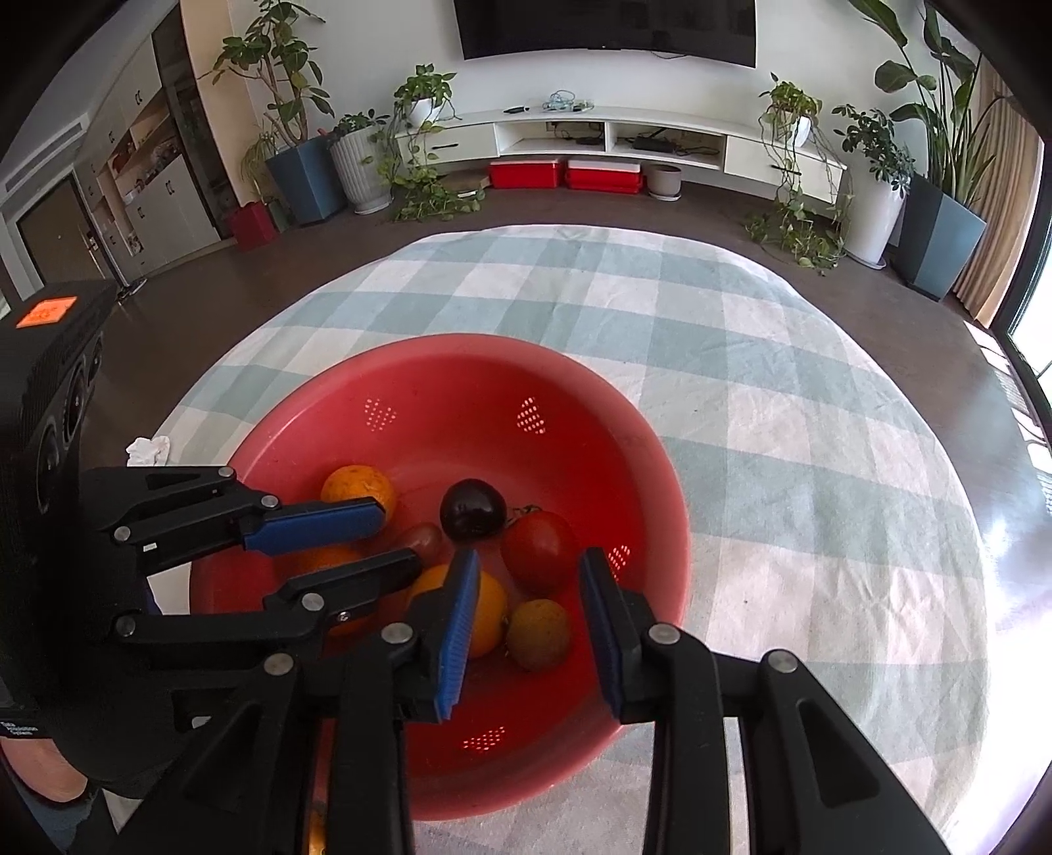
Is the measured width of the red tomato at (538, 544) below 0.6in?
no
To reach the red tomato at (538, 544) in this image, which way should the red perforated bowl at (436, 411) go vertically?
down
